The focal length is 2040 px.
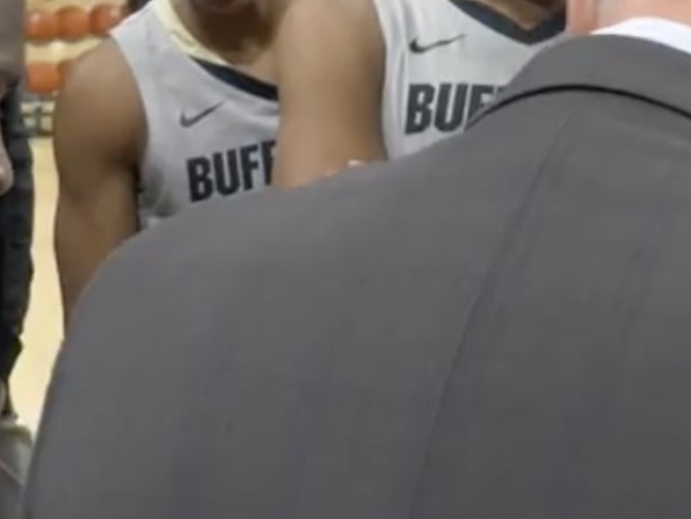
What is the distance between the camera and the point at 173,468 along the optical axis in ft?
3.82

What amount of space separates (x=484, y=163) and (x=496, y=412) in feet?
0.52

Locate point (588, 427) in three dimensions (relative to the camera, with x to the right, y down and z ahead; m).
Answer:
(0.12, 0.08, 1.04)

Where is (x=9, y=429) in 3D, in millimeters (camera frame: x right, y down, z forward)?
(-481, 242, 2931)

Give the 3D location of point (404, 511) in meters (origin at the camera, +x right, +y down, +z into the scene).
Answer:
(0.03, 0.13, 1.07)

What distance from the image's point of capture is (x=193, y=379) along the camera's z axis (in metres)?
1.16

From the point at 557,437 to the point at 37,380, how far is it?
16.3 feet

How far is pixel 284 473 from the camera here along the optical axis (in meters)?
1.12

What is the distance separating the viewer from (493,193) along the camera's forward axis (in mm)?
1123

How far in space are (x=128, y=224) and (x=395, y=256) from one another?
72.9 inches

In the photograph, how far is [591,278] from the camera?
3.50ft

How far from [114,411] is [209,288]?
0.09 meters

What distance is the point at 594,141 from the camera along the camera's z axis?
1.13m

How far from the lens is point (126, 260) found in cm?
126

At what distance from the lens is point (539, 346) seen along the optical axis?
1.06 meters

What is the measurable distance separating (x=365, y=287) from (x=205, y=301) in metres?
0.11

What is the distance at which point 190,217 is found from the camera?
4.11 feet
